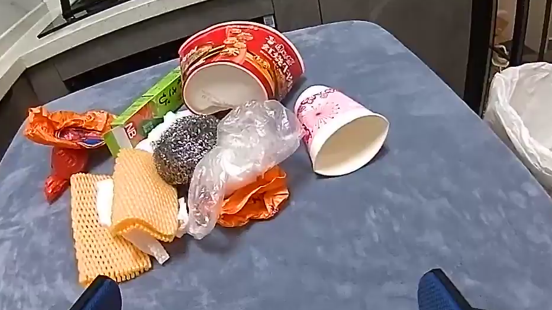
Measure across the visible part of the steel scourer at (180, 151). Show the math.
Actual size: about 7.6 cm
Edge pixels: (162, 178), (206, 115)
Apparent size = sqrt((206 - 162)^2 + (178 - 115)^2) = 77 px
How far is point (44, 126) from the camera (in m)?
0.38
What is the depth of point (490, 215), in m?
0.27
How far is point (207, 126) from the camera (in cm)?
34.4
